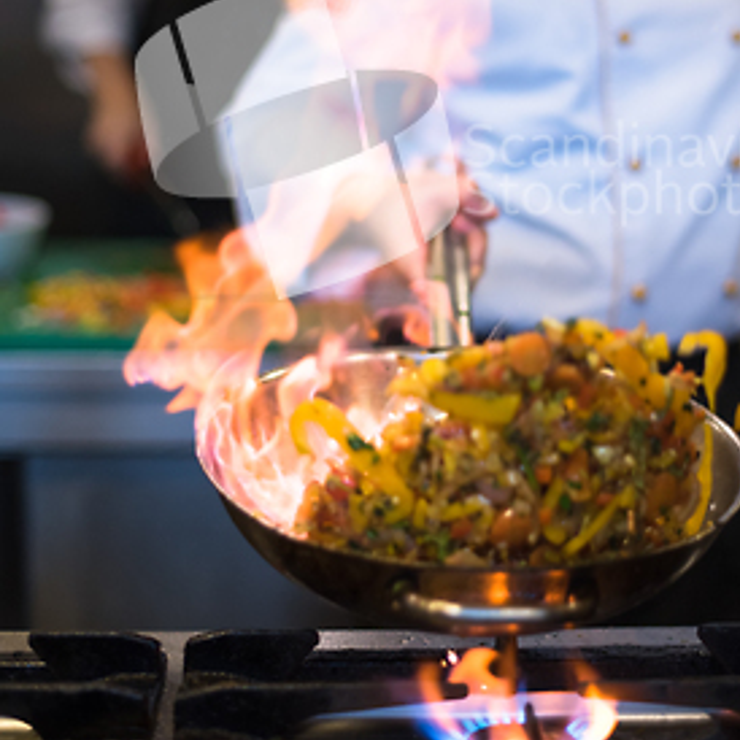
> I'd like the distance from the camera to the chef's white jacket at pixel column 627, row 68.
About 1.9 m.
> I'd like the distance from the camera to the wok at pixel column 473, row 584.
About 1.3 m.
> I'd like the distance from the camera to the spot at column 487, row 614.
About 1.3 m.
